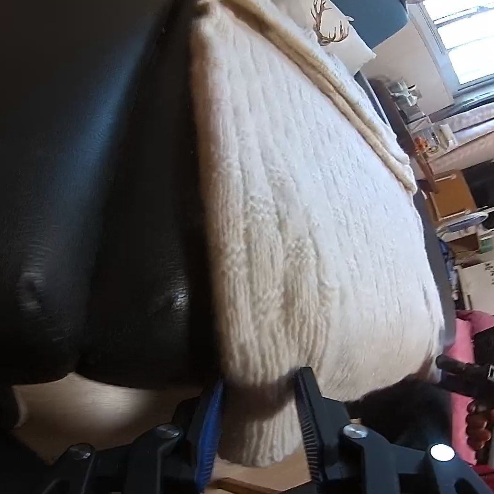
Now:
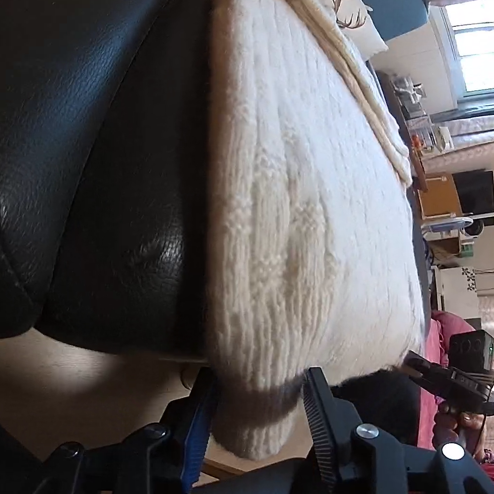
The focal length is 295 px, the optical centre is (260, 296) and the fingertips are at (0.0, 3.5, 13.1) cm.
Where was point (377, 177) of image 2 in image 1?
[378, 192]
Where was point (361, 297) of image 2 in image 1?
[367, 315]
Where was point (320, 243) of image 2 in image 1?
[312, 274]
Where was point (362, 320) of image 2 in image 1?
[372, 337]
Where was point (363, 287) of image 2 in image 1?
[367, 305]
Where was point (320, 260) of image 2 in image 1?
[314, 290]
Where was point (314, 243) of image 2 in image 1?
[307, 275]
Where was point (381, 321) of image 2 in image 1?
[394, 333]
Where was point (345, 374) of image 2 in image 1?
[364, 389]
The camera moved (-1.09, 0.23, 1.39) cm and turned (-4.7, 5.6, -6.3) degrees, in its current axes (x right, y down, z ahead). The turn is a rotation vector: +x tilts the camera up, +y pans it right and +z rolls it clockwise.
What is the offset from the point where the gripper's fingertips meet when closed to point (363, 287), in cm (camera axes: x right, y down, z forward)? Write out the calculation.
Match in image 1: (367, 305)
Lens distortion: too large to triangulate
Estimated depth ≈ 18.0 cm
Right of the camera ≈ 6.5 cm
Down from the camera ≈ -0.6 cm
From the fingertips = (right, down, depth) - fingertips = (6.5, -0.6, 18.0) - (0.0, 3.5, 13.1) = (6.5, -4.1, 4.9) cm
Is that point where the fingertips would close? no
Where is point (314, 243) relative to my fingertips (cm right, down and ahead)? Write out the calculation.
Match in image 1: (307, 275)
Lens distortion: small
Without the rotation = (307, 275) rotated by (4.7, -5.6, 6.3) degrees = (281, 255)
Disparity in x = 281 - 314 = -33 px
Pixels from centre = 281 - 260 = 21 px
Depth = (focal length × move right - pixels from centre × move ahead) / disparity = (295 × (-1.09) - 21 × 1.39) / (-33) = (-321.55 - 29.19) / (-33) = -350.74 / (-33) = 10.6 cm
Right of the camera = (x - centre x) × depth / focal length = (314 - 260) × 10.6 / 295 = 1.9 cm
Down from the camera = (y - centre y) × depth / focal length = (243 - 296) × 10.6 / 295 = -1.9 cm
From the fingertips = (right, down, depth) - fingertips = (1.9, -1.9, 10.6) - (0.0, 3.5, 13.1) = (1.9, -5.4, -2.5) cm
Is that point where the fingertips would close? no
